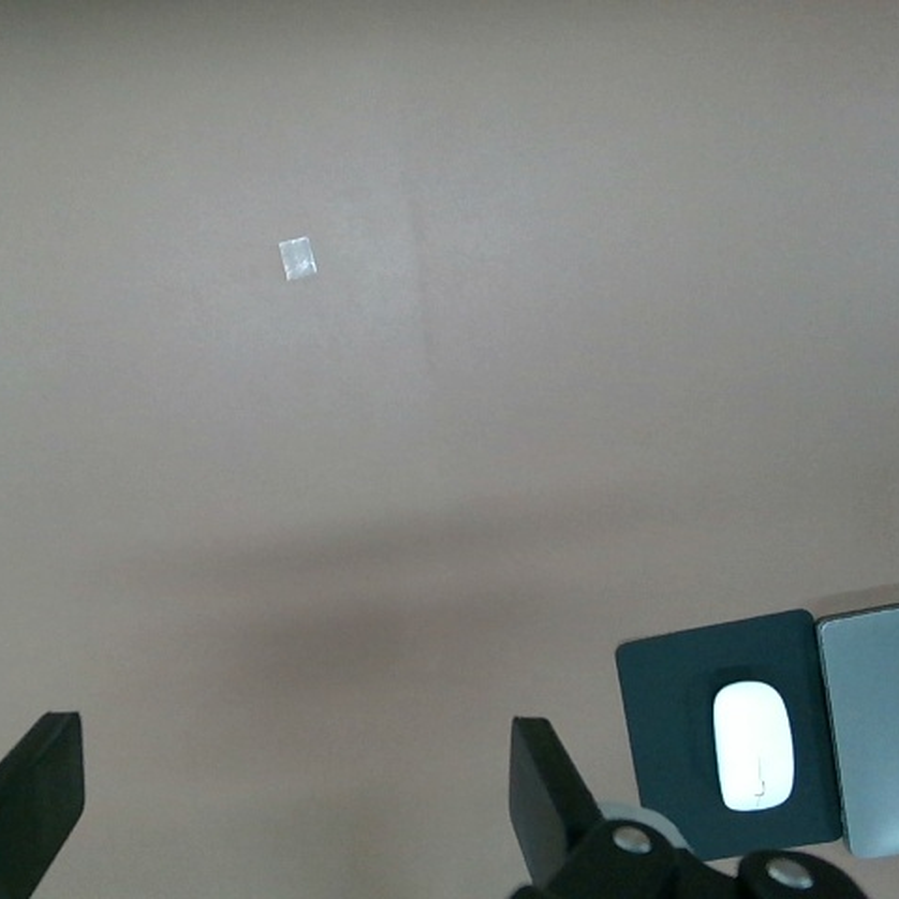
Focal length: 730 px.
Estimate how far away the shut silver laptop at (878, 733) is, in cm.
62.4
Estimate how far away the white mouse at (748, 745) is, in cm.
60.2
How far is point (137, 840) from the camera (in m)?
0.64
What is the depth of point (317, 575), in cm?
60.2
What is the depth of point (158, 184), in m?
0.57
